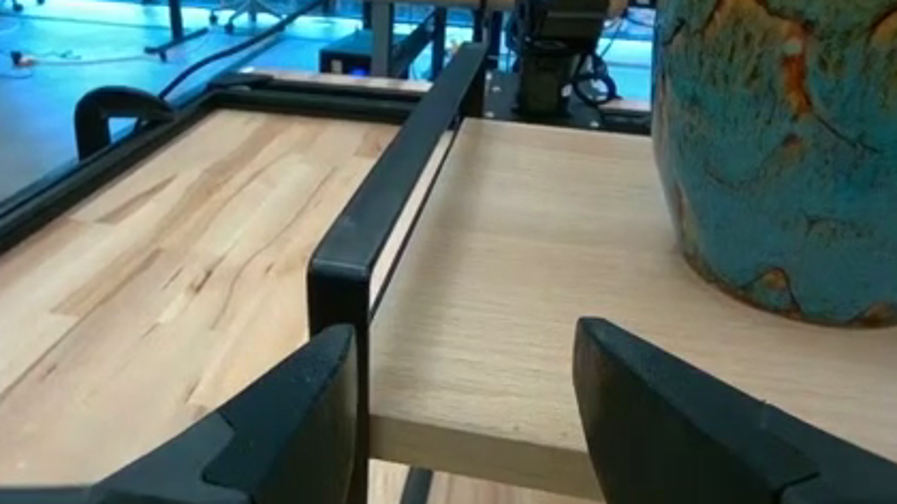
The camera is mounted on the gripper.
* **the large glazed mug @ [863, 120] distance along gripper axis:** 1.2 inches
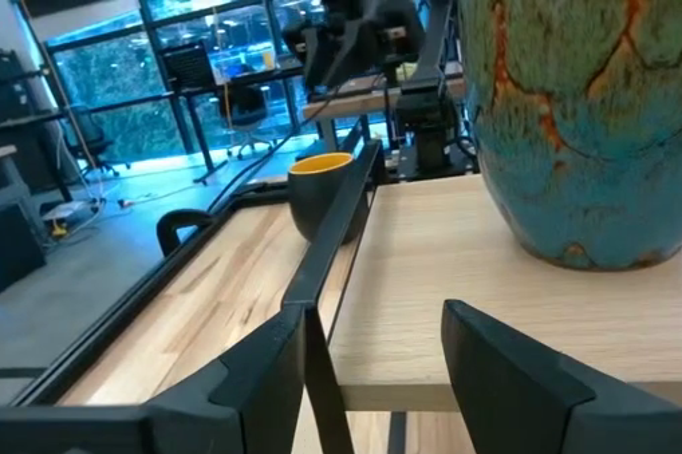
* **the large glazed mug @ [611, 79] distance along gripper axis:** 1.1 inches
